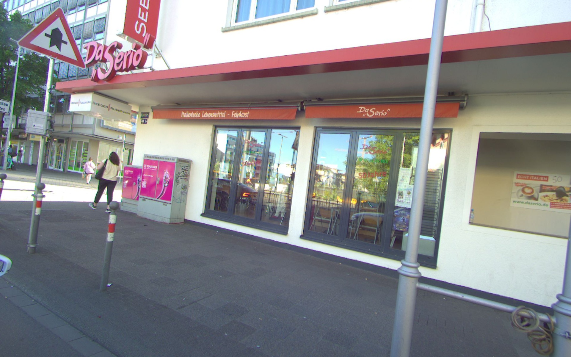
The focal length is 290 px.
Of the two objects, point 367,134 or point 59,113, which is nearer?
point 367,134

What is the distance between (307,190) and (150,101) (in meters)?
5.55

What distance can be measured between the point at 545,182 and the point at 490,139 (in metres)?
1.90

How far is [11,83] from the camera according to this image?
2467cm

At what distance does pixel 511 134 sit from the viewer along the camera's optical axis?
484cm

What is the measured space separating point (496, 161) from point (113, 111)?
10392 mm

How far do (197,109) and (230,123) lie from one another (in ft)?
3.01

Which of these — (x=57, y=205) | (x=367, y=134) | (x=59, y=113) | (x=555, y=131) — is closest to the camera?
(x=555, y=131)

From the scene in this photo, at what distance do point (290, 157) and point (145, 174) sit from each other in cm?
1000

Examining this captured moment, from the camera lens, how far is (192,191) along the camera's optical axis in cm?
814

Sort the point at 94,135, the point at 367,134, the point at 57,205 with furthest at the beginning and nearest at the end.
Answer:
the point at 94,135 → the point at 57,205 → the point at 367,134

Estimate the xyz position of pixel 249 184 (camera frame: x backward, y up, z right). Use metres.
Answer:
(-14.31, 0.11, -1.82)

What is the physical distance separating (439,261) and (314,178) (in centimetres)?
284

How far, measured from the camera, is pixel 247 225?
7121 millimetres

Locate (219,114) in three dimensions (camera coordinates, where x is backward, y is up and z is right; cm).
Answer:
(-729, 171, -168)

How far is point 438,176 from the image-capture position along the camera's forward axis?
17.7ft

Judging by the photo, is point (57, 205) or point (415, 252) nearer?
point (415, 252)

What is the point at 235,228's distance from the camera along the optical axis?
733 centimetres

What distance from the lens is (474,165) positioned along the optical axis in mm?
4964

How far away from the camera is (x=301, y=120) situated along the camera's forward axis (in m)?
6.56

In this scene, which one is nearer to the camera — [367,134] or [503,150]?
[367,134]

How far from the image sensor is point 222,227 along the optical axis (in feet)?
24.7

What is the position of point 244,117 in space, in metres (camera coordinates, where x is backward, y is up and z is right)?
(-6.91, 1.56, -1.01)
